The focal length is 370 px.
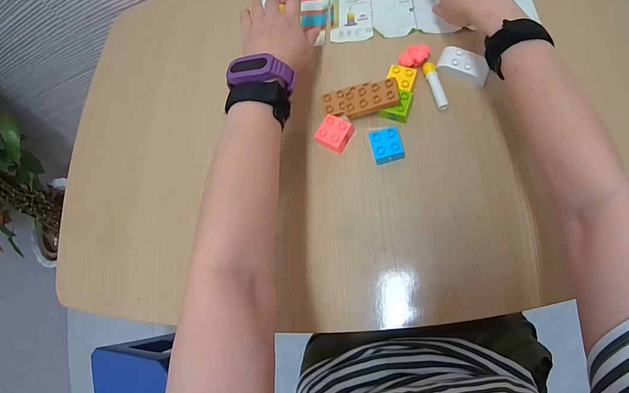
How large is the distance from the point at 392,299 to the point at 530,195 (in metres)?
0.183

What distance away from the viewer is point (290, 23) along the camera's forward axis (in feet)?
1.253

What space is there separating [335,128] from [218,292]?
230 millimetres

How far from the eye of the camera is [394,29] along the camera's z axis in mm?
437

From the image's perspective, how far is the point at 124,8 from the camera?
63.7 cm

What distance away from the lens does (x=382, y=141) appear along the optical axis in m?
0.380

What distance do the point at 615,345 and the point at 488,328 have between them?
25.7 cm

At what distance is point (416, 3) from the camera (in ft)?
1.443

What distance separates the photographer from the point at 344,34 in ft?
1.490

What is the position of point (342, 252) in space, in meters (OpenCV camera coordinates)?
(0.028, 0.058, 0.380)

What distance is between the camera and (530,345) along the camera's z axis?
0.376m

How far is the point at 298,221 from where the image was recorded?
0.404 meters

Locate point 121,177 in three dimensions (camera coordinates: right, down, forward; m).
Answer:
(-0.288, -0.021, 0.494)

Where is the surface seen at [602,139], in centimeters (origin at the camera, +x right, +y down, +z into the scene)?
(20.2, -3.4, 19.7)

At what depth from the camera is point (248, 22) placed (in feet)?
1.308

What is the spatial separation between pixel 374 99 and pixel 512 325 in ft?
1.095
